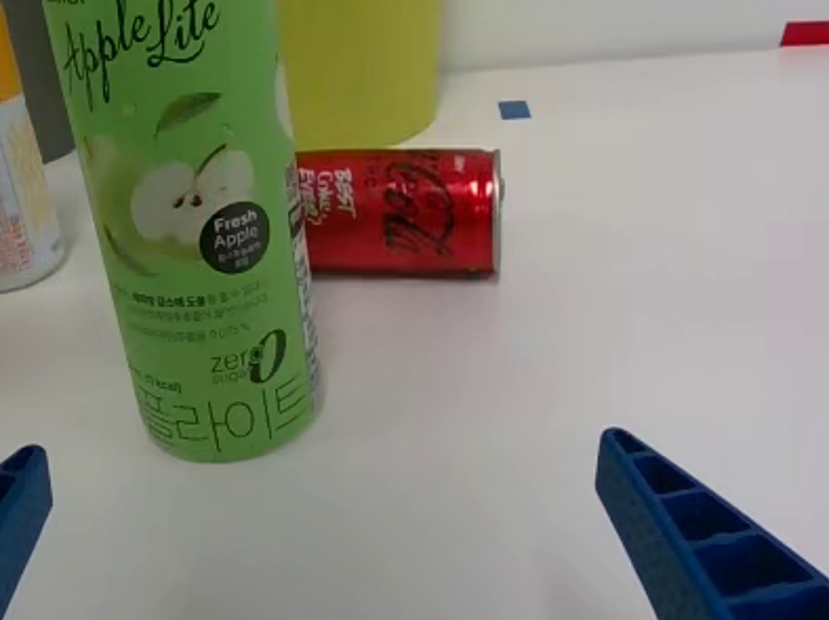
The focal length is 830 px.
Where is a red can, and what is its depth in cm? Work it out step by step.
Pixel: (411, 213)
Endpoints: (399, 150), (399, 274)
Size in the image = 274 - 150 = 124 px
Physical size: about 5.3 cm
Depth = focal length * physical size / size in the image = 830 * 5.3 / 124 = 35.5 cm
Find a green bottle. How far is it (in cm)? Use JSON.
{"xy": [160, 13], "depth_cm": 20.3}
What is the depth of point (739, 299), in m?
0.326
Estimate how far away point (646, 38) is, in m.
0.649
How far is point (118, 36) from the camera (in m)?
0.205
